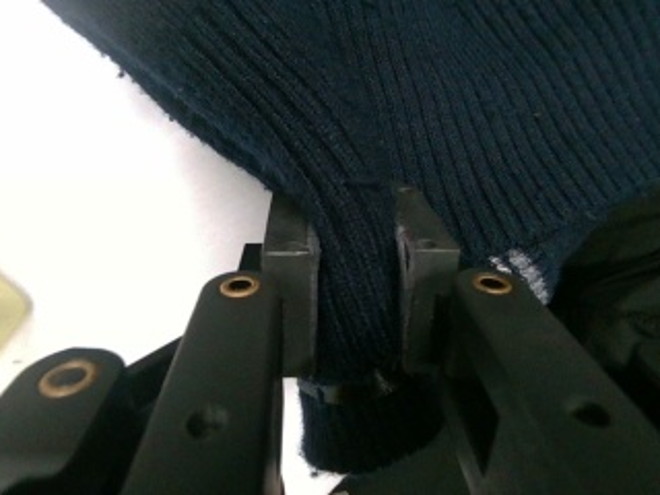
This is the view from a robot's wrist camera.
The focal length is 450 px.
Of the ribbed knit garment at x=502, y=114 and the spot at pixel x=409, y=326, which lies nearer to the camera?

the spot at pixel x=409, y=326

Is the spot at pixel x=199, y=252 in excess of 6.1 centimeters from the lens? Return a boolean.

true

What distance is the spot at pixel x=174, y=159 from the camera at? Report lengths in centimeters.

around 14.2 centimeters

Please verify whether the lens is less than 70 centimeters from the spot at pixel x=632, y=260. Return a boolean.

true

